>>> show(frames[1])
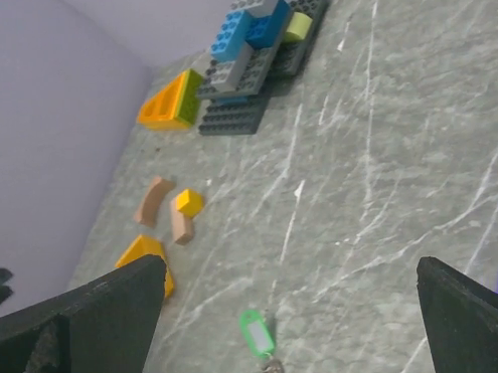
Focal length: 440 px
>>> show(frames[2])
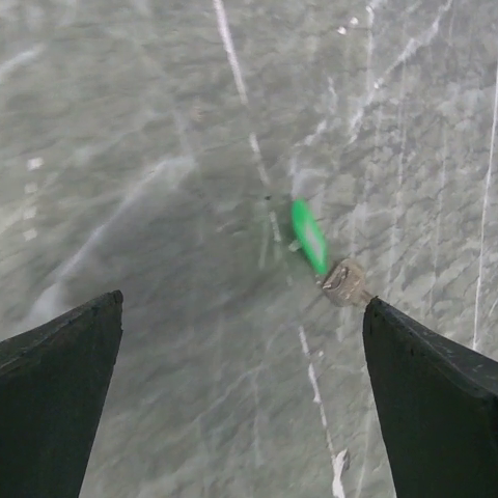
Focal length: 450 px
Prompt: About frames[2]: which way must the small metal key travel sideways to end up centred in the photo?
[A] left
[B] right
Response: A

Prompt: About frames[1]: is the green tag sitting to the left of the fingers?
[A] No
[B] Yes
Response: B

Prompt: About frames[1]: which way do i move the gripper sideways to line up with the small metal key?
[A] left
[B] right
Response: A

